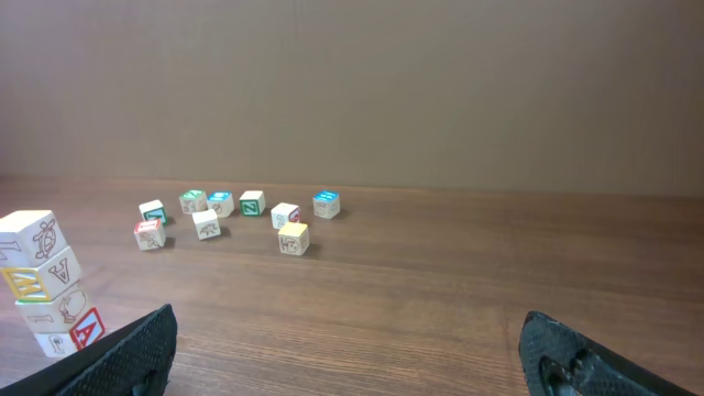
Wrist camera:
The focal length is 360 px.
From the end effector fingertips to the wooden cube near x=33, y=241 it is 27 cm.
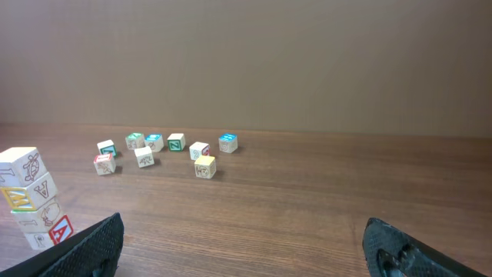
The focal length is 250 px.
From the end effector fingertips to the wooden cube near x=23, y=168 it is 27 cm.
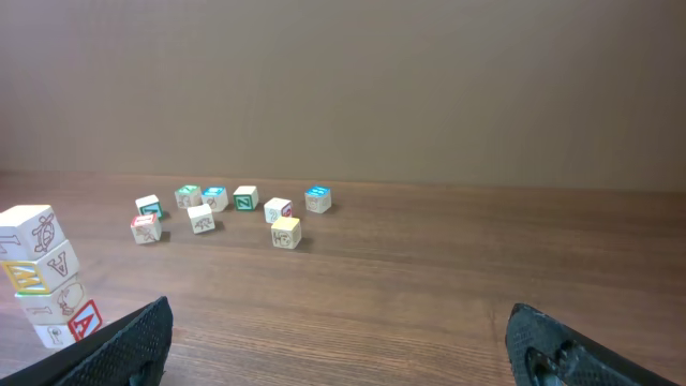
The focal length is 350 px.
From the end effector fingertips to the wooden cube near x=32, y=235 it is 27 cm.
